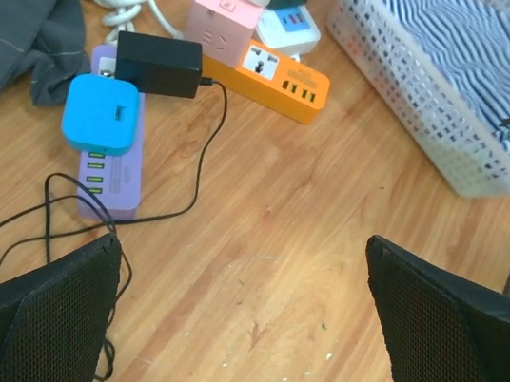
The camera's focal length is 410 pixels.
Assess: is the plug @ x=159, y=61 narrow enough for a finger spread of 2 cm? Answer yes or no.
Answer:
no
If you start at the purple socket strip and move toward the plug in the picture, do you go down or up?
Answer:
up
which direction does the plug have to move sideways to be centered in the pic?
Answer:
right
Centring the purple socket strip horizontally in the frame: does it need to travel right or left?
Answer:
right
